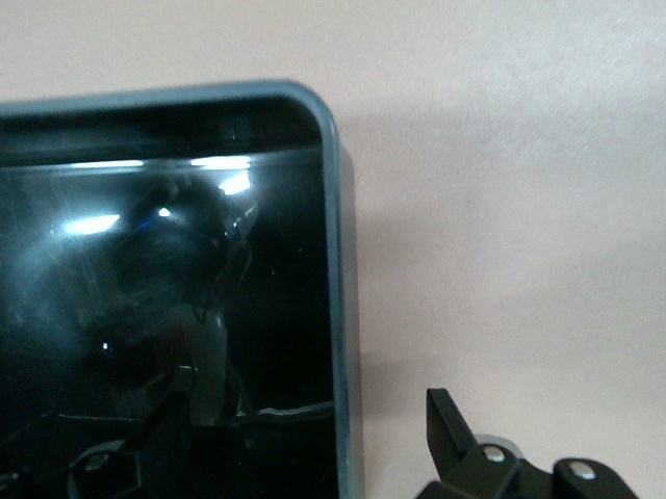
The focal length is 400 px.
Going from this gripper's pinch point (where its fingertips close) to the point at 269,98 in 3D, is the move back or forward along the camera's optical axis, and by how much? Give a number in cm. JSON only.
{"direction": "back", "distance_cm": 2.5}

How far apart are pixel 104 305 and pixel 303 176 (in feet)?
0.42

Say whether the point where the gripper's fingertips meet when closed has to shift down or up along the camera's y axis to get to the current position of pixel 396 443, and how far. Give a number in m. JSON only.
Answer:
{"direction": "down", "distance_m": 0.048}

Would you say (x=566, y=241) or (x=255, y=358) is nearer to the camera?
(x=566, y=241)

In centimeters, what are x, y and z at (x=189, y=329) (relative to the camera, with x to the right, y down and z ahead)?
(-7.7, 4.1, 21.1)

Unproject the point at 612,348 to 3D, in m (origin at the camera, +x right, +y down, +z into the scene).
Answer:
(0.135, 0.048, 0.195)

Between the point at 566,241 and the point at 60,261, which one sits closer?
the point at 566,241

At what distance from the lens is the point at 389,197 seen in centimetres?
19.9

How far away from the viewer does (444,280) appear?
202 mm

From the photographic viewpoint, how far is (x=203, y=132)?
6.71 inches

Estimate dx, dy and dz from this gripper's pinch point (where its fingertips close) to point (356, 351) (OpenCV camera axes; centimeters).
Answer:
(2.2, -0.7, 4.8)

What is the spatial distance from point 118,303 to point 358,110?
0.16 metres

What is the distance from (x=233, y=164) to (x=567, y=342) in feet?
0.61

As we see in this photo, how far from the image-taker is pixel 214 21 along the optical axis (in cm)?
19.6

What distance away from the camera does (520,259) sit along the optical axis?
19.4 centimetres

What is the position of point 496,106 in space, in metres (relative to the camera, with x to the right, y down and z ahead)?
(0.073, -0.066, 0.182)

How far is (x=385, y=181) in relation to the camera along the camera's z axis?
0.20m

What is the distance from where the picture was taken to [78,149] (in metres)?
0.19

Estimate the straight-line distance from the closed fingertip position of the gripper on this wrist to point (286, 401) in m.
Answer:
0.06

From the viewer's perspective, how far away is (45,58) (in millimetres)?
212

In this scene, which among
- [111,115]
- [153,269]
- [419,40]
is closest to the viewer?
[111,115]

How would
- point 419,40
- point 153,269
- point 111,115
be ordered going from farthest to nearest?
1. point 153,269
2. point 419,40
3. point 111,115

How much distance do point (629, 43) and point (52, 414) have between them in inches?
13.48

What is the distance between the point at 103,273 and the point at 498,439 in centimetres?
22.7

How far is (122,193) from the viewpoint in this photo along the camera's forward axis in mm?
202

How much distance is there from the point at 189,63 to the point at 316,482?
0.23 meters
